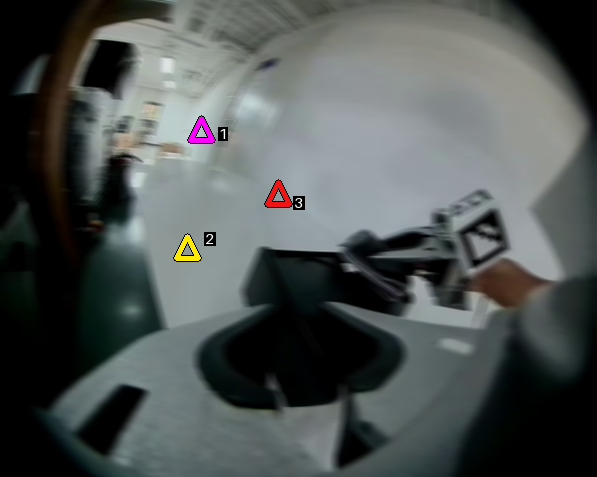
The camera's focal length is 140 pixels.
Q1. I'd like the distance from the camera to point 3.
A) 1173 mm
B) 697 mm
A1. B) 697 mm

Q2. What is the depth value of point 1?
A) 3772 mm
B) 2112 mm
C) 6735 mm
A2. B) 2112 mm

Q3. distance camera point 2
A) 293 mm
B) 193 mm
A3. B) 193 mm

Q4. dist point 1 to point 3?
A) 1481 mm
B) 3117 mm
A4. B) 3117 mm

